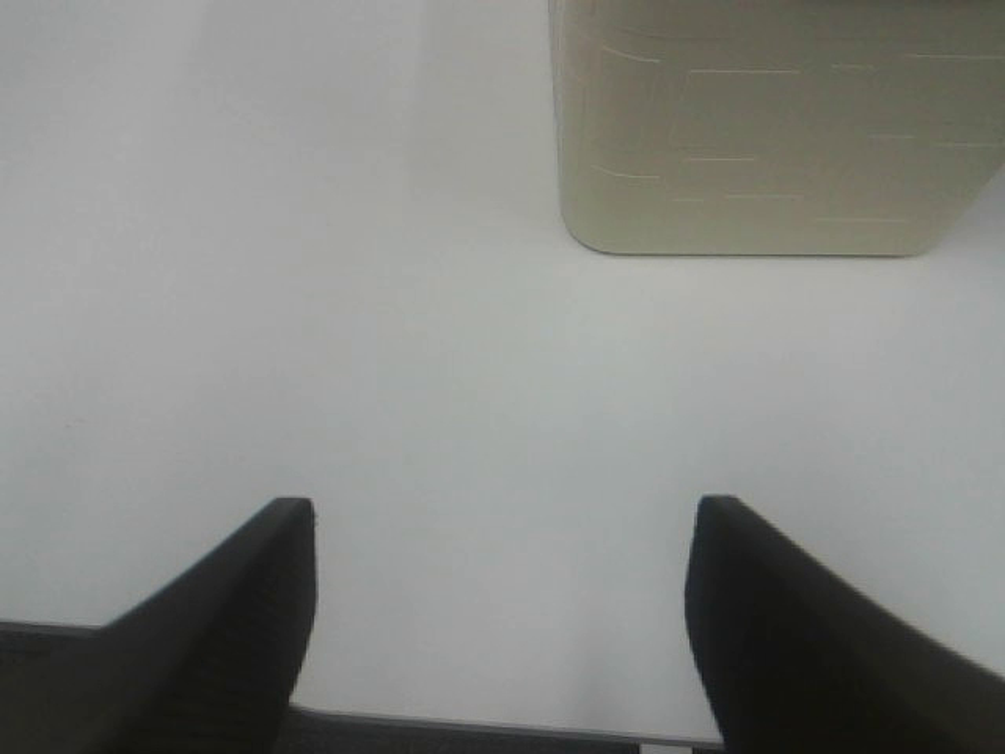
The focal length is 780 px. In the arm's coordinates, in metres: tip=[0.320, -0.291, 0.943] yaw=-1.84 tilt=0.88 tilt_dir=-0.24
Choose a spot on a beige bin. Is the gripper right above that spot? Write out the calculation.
Beige bin: at (756, 126)
Where the gripper would land: (507, 696)
Error right in the image ~ 0.107 m
Error up in the image ~ 0.214 m
Image right, in the arm's axes = (cos(yaw), sin(yaw)) = (cos(-1.84), sin(-1.84)) = (-0.266, -0.964)
Image up, in the arm's axes = (-sin(yaw), cos(yaw)) = (0.964, -0.266)
Move = error right * image right + error up * image up = 0.107 * (-0.266, -0.964) + 0.214 * (0.964, -0.266) = (0.178, -0.160) m
Goal = tip + move = (0.320, -0.291) + (0.178, -0.160) = (0.498, -0.451) m
Distance to move = sqrt(0.178**2 + (-0.160)**2) = 0.239 m
Lined up (within 0.02 m)? 0.239 >= 0.02, so no
